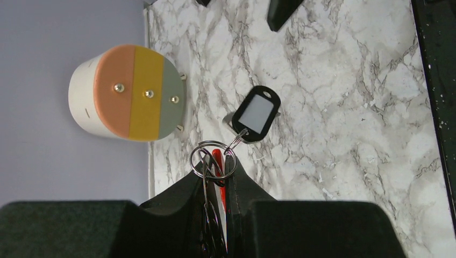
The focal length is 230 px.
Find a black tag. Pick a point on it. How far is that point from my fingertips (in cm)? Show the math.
Where the fingertips would meet: pixel (218, 160), depth ≈ 14.9 cm
Black tag: pixel (254, 115), depth ≈ 14.3 cm
Ahead = object depth - fingertip depth = 14.3 - 14.9 = -0.6 cm
Right of the fingertips ≈ 2.2 cm
Down from the fingertips ≈ -2.8 cm
Straight-line distance = √(ahead² + right² + down²) = √((-0.6)² + 2.2² + (-2.8)²) = 3.6 cm
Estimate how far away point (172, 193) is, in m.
0.09
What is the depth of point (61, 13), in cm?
62.5
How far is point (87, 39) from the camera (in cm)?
67.4
